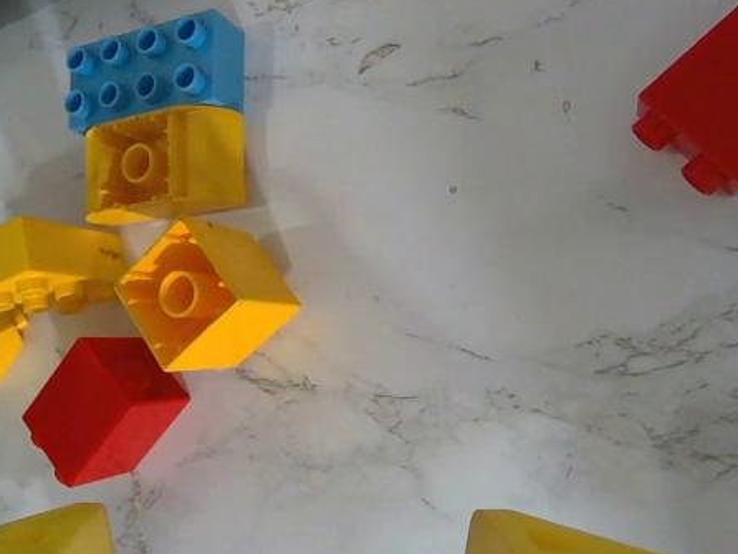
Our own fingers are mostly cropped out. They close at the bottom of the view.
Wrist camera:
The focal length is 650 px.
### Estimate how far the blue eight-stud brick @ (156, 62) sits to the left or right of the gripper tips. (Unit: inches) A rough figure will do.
Left 2 in.

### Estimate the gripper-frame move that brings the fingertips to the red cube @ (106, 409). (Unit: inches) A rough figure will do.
Left 2 in, then down 2 in, then forward 4 in.

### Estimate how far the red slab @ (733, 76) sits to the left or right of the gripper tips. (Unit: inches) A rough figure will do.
Right 4 in.

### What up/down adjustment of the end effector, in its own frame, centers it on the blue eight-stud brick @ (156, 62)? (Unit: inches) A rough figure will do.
Up 2 in.

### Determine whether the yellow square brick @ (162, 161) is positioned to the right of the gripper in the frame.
No.

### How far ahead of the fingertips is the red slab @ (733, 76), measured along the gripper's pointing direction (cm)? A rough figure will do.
9 cm.

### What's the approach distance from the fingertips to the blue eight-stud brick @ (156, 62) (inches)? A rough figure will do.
6 in.

